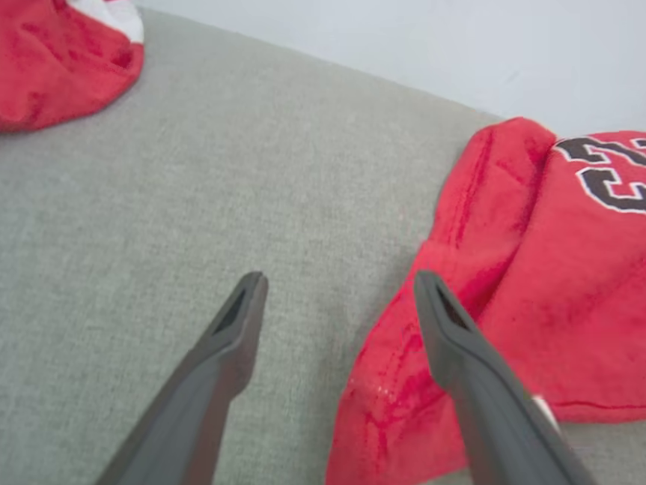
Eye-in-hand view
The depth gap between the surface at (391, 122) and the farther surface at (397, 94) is 48 millimeters.
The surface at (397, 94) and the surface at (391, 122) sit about 65 millimeters from each other.
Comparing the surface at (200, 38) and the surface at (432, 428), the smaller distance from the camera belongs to the surface at (432, 428).
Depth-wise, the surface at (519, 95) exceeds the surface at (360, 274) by 412 millimeters.
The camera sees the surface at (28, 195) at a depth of 159 millimeters.
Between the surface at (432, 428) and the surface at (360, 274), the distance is 71 millimeters.
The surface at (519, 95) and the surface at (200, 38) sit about 513 millimeters from each other.
